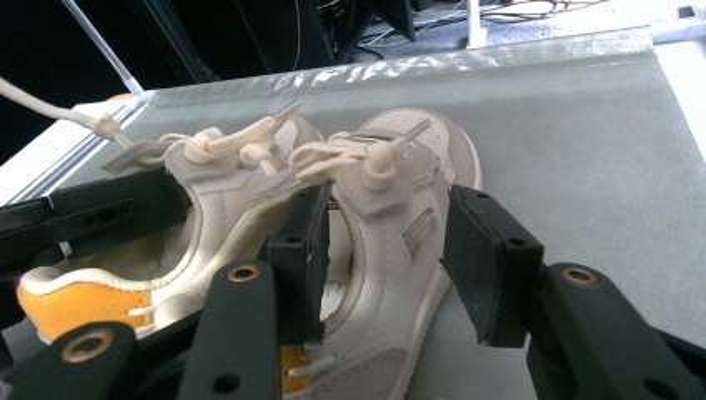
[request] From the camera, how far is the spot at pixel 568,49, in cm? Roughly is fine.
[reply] Maybe 22 cm.
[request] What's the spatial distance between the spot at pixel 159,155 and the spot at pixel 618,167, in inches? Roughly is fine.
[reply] roughly 8 in
